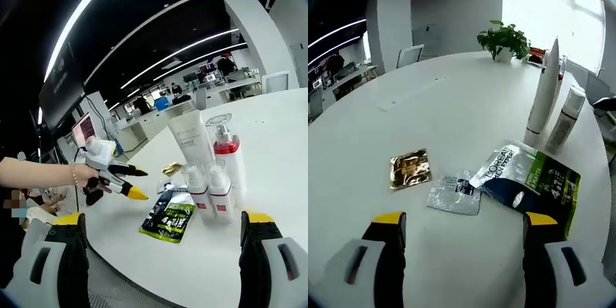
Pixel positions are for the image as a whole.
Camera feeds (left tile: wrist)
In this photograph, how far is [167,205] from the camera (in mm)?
312

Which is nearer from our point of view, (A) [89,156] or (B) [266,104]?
(A) [89,156]

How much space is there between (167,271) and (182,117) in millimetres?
256

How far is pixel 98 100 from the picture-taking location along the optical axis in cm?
411.2

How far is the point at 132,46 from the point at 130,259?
4.059m

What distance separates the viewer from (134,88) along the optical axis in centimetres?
531.0

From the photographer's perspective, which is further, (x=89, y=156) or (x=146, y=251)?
(x=89, y=156)

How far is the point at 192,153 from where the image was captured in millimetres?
219

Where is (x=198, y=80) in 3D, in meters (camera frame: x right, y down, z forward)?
(1.702, -2.937, 4.627)

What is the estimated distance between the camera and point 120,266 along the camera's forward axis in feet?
0.657

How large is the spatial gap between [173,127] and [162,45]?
14.739 feet

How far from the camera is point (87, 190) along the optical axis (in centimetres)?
57.0

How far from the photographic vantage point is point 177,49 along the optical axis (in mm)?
3747

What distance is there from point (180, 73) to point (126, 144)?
394.7 cm

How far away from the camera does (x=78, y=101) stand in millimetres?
586

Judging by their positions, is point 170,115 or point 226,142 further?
point 170,115

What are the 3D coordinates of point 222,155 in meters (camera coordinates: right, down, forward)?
(0.100, 0.002, 0.181)
